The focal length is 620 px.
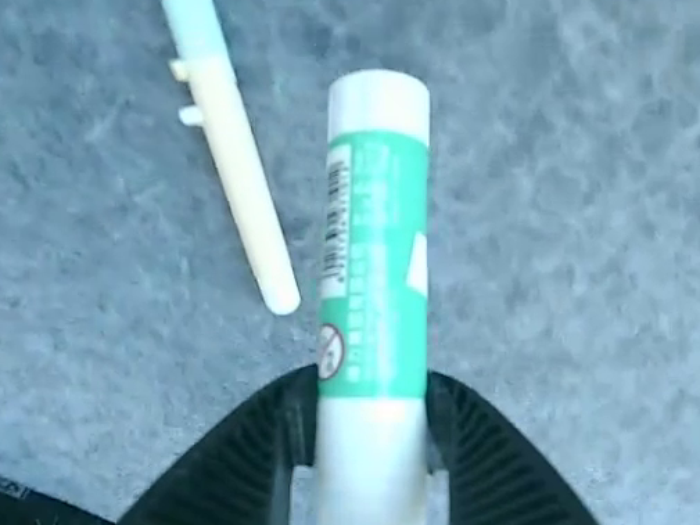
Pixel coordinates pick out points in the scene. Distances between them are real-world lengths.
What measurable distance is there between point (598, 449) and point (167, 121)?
18.4cm

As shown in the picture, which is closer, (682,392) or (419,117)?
(419,117)

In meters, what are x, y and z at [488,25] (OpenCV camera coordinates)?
(0.036, -0.061, 0.159)

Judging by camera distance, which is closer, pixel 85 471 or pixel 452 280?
pixel 452 280

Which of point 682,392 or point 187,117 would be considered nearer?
point 187,117

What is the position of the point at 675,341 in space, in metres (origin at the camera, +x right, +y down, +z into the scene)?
(0.107, 0.026, 0.199)

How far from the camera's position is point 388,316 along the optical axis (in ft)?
0.379

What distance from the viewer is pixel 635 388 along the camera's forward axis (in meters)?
0.209

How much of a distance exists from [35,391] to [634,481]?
223mm

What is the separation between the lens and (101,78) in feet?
0.583

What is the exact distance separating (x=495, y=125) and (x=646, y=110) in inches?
1.60

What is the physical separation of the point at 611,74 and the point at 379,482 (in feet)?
0.397

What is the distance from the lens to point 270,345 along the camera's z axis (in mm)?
215

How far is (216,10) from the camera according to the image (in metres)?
0.165

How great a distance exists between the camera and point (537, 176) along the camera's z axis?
0.177 metres

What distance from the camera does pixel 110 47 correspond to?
173 mm

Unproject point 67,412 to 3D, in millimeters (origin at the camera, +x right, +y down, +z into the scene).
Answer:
(-103, 55, 238)

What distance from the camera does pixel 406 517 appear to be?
111 millimetres

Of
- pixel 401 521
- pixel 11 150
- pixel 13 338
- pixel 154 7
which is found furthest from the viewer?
pixel 13 338

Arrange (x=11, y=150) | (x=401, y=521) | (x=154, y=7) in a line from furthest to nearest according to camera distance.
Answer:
(x=11, y=150)
(x=154, y=7)
(x=401, y=521)

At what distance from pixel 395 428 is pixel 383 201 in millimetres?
42

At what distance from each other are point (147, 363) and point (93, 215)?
0.185 ft

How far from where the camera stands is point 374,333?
4.52 inches
